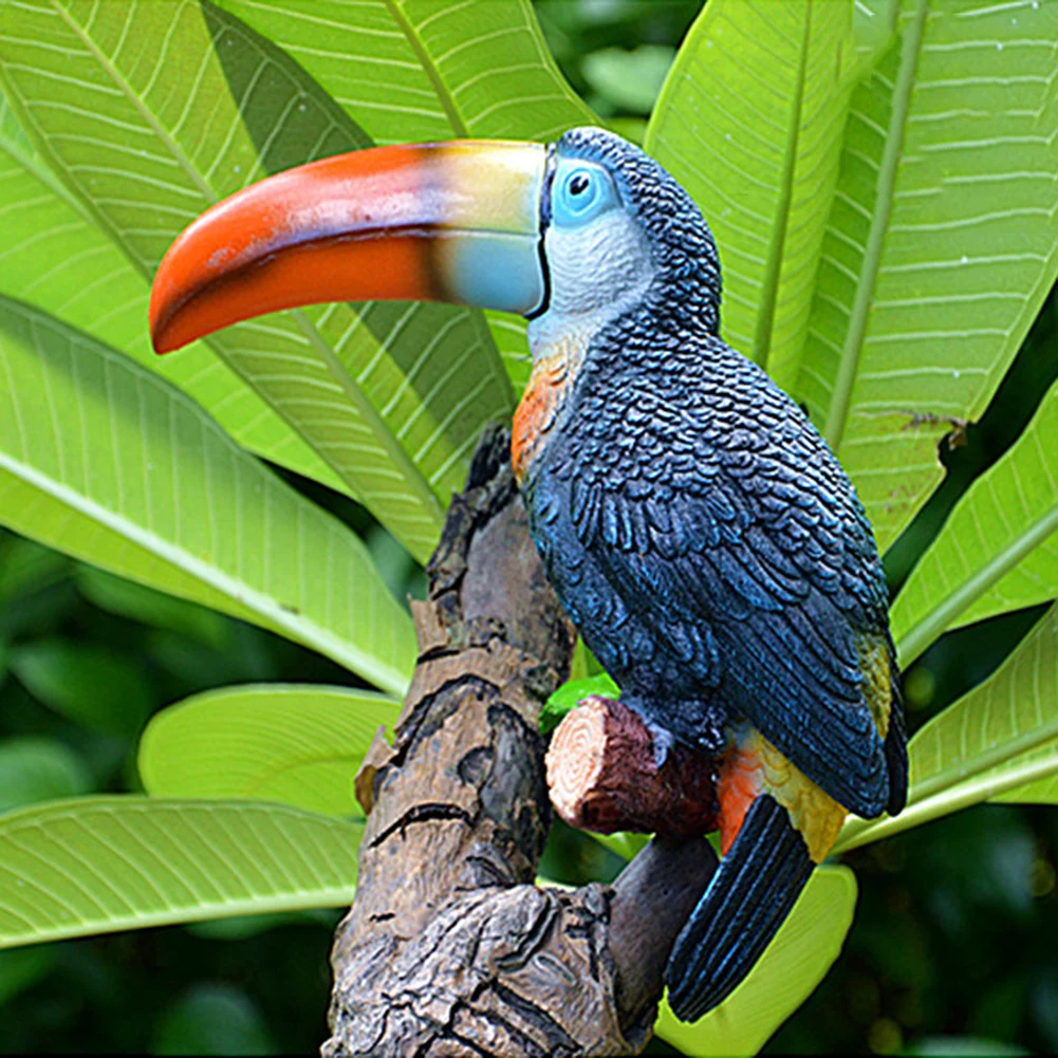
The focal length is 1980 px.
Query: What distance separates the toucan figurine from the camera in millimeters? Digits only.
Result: 502
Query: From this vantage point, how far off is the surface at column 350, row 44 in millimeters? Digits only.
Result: 647
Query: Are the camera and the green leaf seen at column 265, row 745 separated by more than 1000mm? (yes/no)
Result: No
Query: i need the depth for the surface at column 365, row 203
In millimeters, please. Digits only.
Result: 539
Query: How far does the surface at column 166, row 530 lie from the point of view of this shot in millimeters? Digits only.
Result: 756
